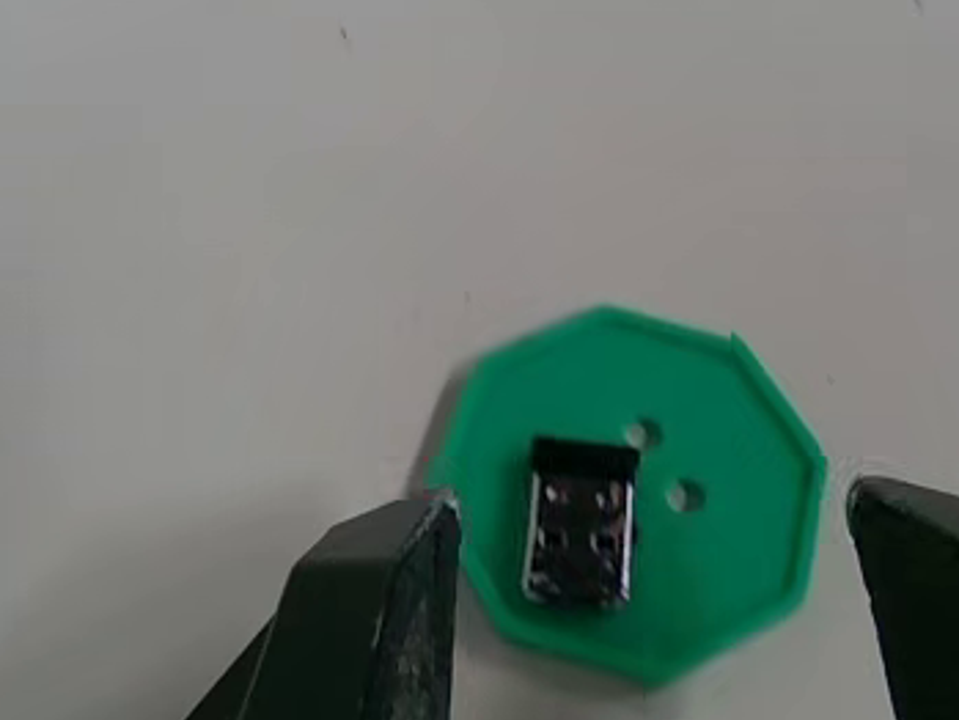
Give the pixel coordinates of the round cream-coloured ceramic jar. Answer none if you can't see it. none
Jaw opening for the small metal receiver? Give it in cm. Leave out the unit. Answer none if you can't see it. 1
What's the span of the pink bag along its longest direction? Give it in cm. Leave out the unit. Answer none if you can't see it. none
Point to the green octagonal disc. Answer none if you can't see it. [638, 490]
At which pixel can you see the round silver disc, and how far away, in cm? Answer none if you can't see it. none
